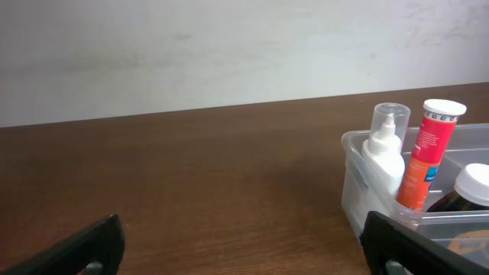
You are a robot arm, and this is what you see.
<question>left or right: which way does the dark bottle at (467, 198) go to reach the white bottle at (380, 147)?
A. right B. left</question>
<answer>B. left</answer>
<question>Which way, up or down in the image, would the container at (440, 225) have to slide to end up at the white bottle at (380, 147)?
A. up B. down</question>
<answer>A. up</answer>
<question>Is the white bottle at (380, 147) too wide for the fingers, given they open to 5 cm?
A. No B. Yes</question>
<answer>A. No</answer>
<question>Picture-wise, does getting the white bottle at (380, 147) to the dark bottle at (467, 198) require moving it down or up?
A. up B. down</question>
<answer>B. down</answer>
